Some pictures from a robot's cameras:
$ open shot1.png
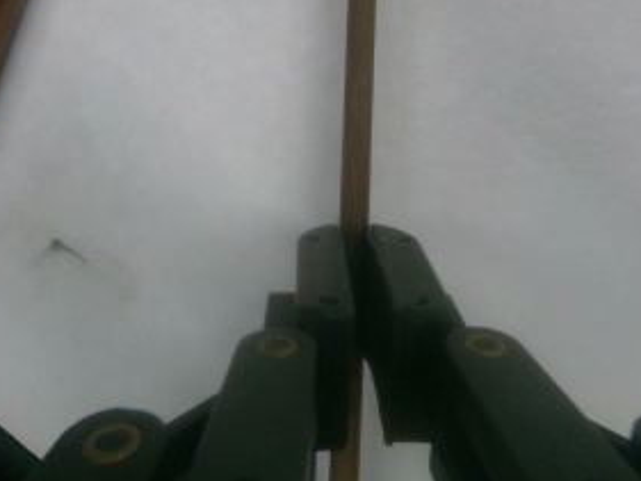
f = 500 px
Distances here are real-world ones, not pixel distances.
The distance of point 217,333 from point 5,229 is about 5.7 cm.
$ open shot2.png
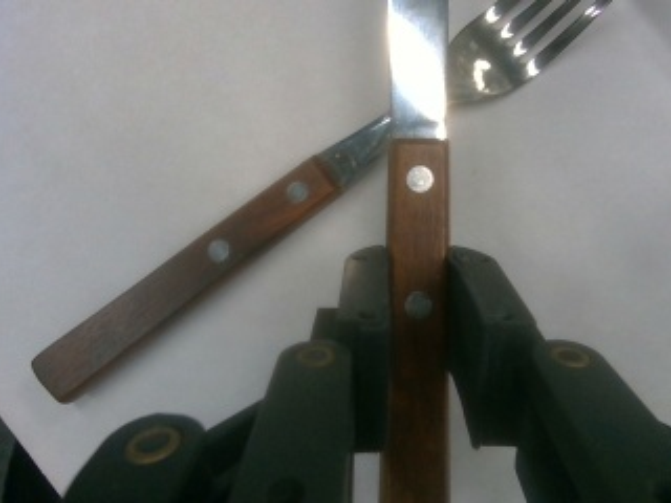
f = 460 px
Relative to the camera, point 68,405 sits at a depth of 14.1 cm.
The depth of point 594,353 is 6.5 cm.
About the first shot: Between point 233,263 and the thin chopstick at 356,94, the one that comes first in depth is the thin chopstick at 356,94.
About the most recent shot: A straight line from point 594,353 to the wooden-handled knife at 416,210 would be 3.8 cm long.
